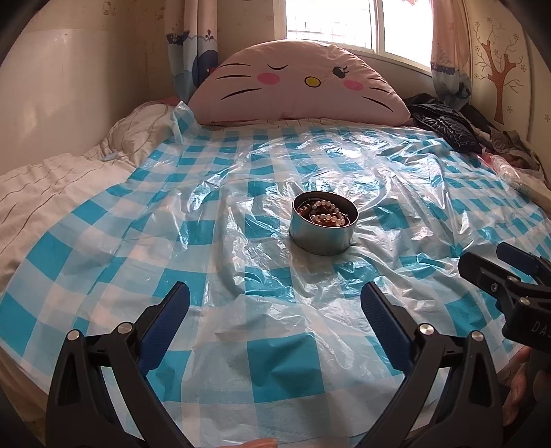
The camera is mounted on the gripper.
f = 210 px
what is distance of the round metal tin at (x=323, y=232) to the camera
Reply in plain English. Seen from the camera, the round metal tin at (x=323, y=232) lies at a depth of 10.5 inches.
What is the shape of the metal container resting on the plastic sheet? The metal container is cylindrical.
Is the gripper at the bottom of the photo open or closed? The gripper is open.
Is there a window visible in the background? Yes, there is.
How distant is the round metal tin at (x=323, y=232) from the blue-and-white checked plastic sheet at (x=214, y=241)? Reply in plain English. The round metal tin at (x=323, y=232) lies at a distance from the blue-and-white checked plastic sheet at (x=214, y=241) of about 6.1 inches.
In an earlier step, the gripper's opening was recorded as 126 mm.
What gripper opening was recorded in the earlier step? 126 mm
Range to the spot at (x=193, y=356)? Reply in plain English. The camera is separated from the spot at (x=193, y=356) by 5.8 inches.
